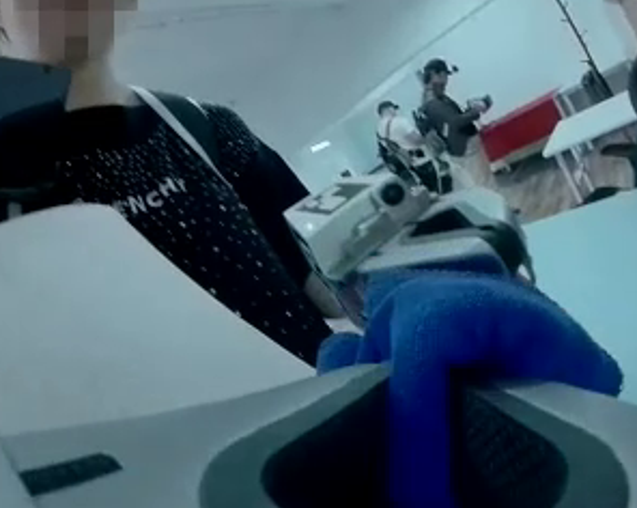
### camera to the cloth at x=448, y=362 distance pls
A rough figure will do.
9 cm, roughly.

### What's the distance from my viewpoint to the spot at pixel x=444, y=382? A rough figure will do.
That's 9 cm.

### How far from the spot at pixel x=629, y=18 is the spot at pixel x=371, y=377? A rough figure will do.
I'd say 382 cm.

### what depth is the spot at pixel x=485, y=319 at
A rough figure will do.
Around 9 cm.

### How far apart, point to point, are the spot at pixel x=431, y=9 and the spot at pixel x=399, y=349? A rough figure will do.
I'd say 449 cm.

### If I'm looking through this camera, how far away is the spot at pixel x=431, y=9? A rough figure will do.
Somewhere near 317 cm.

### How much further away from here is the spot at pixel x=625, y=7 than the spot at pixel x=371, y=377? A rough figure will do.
By about 140 cm.

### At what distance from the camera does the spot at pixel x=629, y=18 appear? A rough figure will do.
160 cm.

